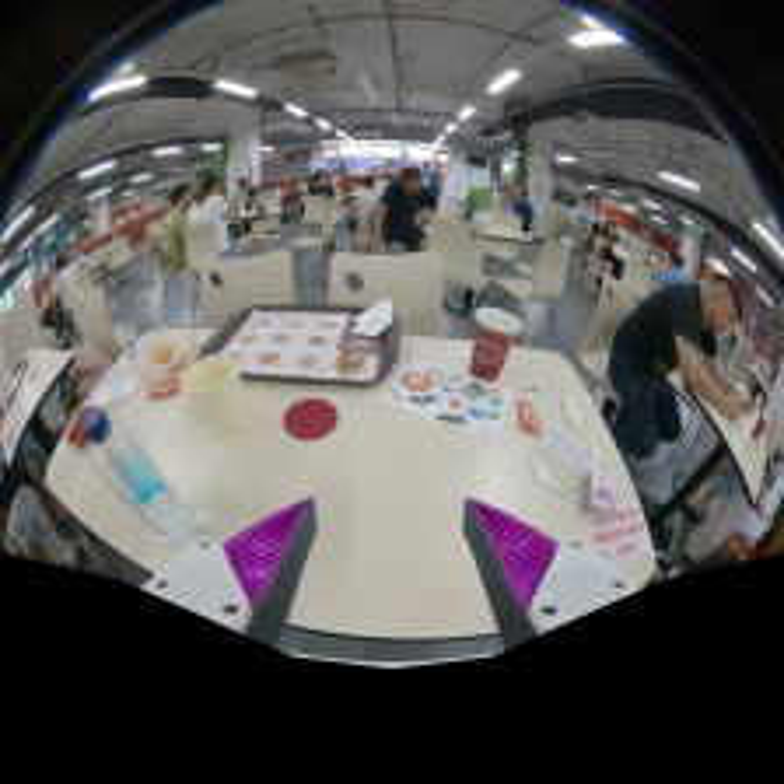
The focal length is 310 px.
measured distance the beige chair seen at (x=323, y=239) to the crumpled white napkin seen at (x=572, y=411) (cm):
280.4
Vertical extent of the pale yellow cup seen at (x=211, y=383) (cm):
10.1
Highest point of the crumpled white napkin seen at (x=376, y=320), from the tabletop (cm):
4.4
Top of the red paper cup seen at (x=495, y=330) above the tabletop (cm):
12.2
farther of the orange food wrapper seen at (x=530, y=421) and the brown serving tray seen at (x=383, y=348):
brown serving tray
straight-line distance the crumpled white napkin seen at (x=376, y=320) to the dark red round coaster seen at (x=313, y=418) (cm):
29.3
